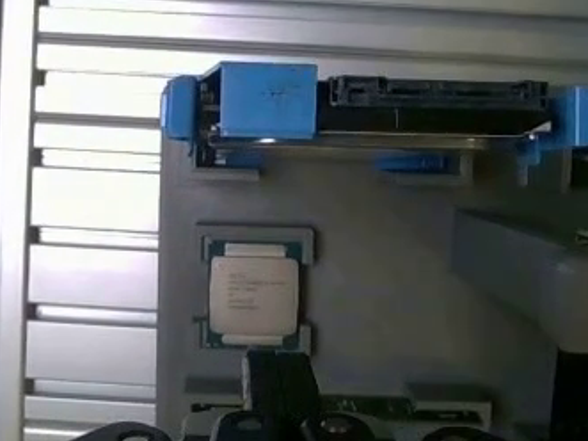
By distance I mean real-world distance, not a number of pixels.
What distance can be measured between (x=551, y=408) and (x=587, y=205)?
103 millimetres

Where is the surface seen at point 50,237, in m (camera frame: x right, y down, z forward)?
(-0.125, 0.009, 0.349)

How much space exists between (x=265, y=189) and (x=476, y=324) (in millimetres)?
123

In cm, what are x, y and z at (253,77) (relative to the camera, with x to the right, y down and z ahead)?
(-1.1, -3.9, 18.8)

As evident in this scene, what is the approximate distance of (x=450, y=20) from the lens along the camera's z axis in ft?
1.148

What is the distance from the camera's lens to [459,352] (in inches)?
14.13

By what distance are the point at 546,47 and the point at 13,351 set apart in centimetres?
30.9

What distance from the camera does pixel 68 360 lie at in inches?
13.92

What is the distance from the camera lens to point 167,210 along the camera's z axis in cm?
34.2

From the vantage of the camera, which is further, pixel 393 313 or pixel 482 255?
pixel 393 313

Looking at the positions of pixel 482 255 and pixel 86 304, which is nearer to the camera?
pixel 482 255

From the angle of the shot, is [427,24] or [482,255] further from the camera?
[427,24]

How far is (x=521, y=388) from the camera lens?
36.1cm

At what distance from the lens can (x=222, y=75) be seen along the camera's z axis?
0.188 meters

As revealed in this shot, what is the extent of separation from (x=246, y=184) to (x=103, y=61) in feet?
0.309

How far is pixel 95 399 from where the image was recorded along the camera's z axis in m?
0.357

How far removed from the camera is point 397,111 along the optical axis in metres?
0.196

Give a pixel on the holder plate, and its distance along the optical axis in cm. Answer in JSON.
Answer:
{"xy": [395, 276], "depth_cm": 35.3}

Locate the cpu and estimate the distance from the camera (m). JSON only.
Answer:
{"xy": [251, 288], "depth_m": 0.335}
